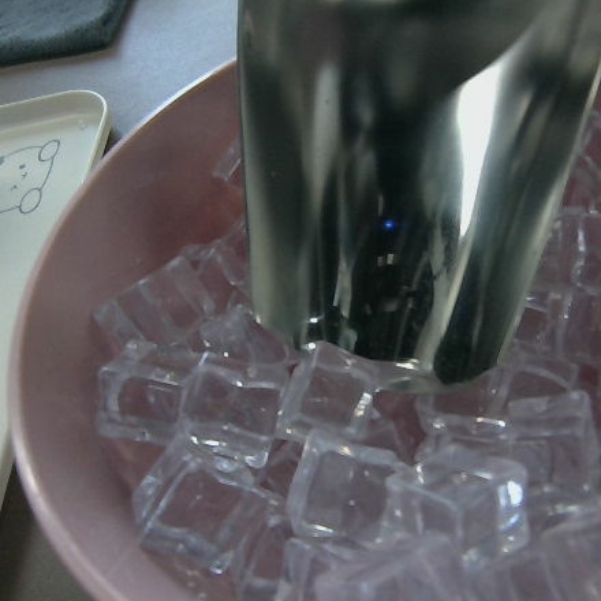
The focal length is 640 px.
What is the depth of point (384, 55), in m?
0.15
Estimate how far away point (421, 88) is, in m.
0.15
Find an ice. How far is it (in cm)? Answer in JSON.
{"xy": [338, 488], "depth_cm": 13.6}
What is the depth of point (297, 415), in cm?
15.2
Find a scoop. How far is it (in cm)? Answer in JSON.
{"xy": [417, 97], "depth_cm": 14.7}
